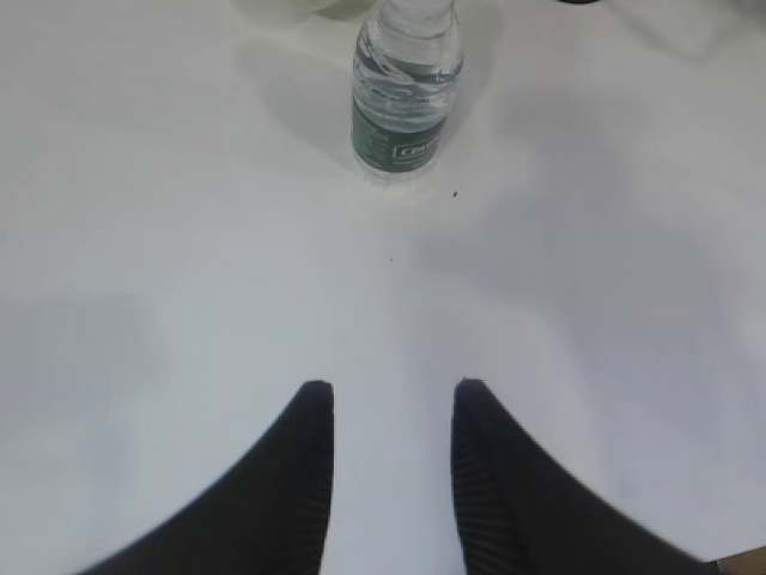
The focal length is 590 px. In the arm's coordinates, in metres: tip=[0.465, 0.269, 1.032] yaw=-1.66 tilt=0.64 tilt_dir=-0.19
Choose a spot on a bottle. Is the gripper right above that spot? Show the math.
Bottle: at (406, 97)
Spot straight below the gripper: (357, 429)
Error right in the picture ≈ 0.020 m
Error up in the picture ≈ 0.168 m
Picture right, in the arm's axes = (cos(yaw), sin(yaw)) = (cos(-1.66), sin(-1.66)) = (-0.089, -0.996)
Picture up, in the arm's axes = (-sin(yaw), cos(yaw)) = (0.996, -0.089)
Move = error right × picture right + error up × picture up = 0.020 × (-0.089, -0.996) + 0.168 × (0.996, -0.089) = (0.166, -0.035) m
New position = tip + move = (0.465, 0.269) + (0.166, -0.035) = (0.631, 0.234) m
Distance to move = √(0.166² + (-0.035)²) = 0.170 m
Lined up (within 0.02 m)? 0.170 ≥ 0.02, so no
